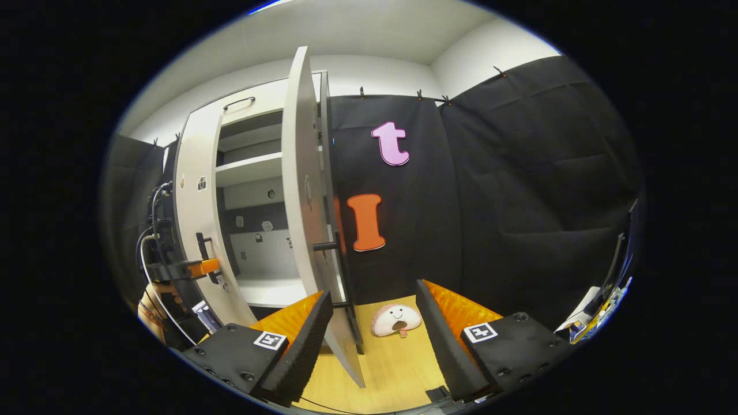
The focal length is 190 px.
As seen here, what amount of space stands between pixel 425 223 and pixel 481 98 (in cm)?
81.1

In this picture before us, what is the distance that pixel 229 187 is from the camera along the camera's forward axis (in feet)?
1.867

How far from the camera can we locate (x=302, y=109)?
178 millimetres

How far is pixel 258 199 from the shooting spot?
1.975 ft

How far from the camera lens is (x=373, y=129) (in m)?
0.816

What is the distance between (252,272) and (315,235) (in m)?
0.620

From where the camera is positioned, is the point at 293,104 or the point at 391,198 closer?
the point at 293,104

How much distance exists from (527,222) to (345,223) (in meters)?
0.806

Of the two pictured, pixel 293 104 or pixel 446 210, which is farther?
pixel 446 210

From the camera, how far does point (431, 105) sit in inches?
34.87

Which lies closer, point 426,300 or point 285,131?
point 426,300

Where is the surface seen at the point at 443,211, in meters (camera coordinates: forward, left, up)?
(0.896, -0.377, 0.000)

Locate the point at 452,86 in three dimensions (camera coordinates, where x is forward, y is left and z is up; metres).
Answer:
(0.971, -0.618, 1.067)

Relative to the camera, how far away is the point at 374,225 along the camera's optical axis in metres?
0.833

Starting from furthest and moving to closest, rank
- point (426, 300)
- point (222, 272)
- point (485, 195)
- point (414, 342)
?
point (485, 195), point (414, 342), point (222, 272), point (426, 300)

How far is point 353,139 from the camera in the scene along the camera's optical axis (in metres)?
0.796

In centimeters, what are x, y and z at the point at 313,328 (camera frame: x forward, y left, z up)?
(8.8, 3.5, -8.1)

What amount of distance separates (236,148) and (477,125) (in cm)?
110.1

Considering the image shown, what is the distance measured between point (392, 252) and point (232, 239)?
71.5 centimetres

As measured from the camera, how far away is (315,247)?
177 millimetres

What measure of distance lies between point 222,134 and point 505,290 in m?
1.318

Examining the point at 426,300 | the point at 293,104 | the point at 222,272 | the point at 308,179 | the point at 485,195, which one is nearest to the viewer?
the point at 426,300

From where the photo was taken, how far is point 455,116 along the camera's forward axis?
843 millimetres
